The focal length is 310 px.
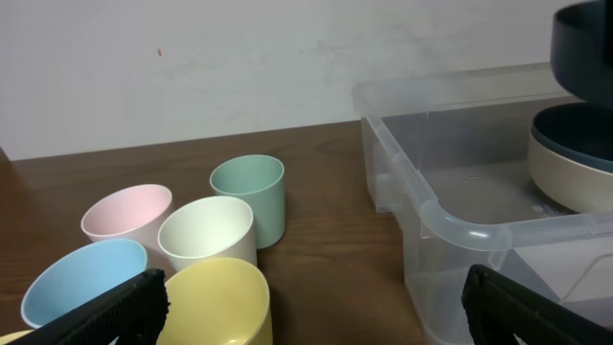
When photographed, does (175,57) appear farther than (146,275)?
Yes

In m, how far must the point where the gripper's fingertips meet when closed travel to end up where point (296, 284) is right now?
0.215

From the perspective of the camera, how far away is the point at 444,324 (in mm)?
220

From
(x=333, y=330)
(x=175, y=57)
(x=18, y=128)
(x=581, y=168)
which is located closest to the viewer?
(x=333, y=330)

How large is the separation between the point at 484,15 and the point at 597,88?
34.6 centimetres

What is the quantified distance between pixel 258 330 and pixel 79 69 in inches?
22.30

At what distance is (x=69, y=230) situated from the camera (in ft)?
1.306

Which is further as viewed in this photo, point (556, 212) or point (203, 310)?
point (556, 212)

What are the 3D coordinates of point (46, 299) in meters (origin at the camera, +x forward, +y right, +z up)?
(0.223, -0.190, -0.091)

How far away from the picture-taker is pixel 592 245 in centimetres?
16.6

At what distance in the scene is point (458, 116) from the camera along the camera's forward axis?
1.265ft

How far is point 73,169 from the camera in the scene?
54.3 cm

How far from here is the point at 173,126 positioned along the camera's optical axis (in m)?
0.584

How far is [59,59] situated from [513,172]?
0.717m

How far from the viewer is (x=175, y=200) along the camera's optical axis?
0.434 meters

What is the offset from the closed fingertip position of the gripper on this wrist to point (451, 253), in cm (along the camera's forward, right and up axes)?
(8.3, 8.3, -1.2)

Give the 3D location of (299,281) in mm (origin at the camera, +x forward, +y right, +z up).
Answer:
(300, -9, -104)

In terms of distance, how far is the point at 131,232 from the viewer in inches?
10.22

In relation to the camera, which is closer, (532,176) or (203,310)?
(203,310)

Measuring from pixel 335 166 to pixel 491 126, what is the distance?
214 millimetres

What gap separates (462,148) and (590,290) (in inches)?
9.40

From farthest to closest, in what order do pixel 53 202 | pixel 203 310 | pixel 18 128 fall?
1. pixel 18 128
2. pixel 53 202
3. pixel 203 310

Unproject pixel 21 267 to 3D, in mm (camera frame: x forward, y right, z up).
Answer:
(350, -326, -107)

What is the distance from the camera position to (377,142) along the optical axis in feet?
0.812

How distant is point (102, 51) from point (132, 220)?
0.353 m

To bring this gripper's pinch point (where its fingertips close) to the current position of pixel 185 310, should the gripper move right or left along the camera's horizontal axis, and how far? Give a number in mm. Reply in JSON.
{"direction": "left", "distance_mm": 87}

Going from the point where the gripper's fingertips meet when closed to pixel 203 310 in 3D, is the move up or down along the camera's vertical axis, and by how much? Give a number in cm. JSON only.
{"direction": "down", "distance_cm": 6.8}
